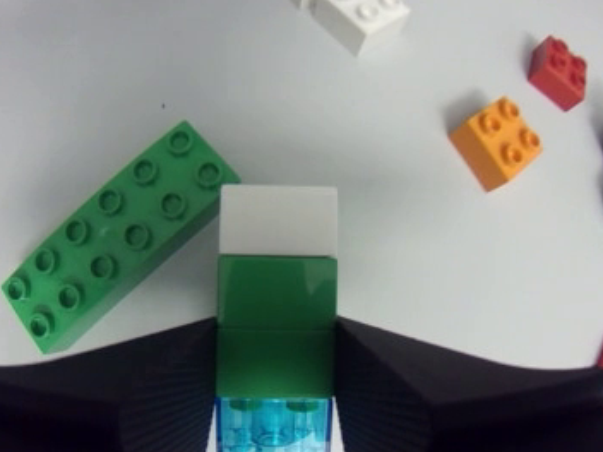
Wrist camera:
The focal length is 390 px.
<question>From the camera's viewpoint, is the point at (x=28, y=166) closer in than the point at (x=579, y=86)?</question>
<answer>Yes.</answer>
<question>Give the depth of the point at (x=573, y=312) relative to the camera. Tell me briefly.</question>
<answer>That's 15.9 cm.</answer>
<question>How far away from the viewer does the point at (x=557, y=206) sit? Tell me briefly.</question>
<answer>It's about 17.0 cm away.</answer>
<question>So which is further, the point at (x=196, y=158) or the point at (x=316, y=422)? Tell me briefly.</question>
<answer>I'd go with the point at (x=196, y=158).</answer>
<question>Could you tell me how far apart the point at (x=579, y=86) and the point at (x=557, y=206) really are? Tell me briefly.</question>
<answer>It comes to 7.0 cm.</answer>
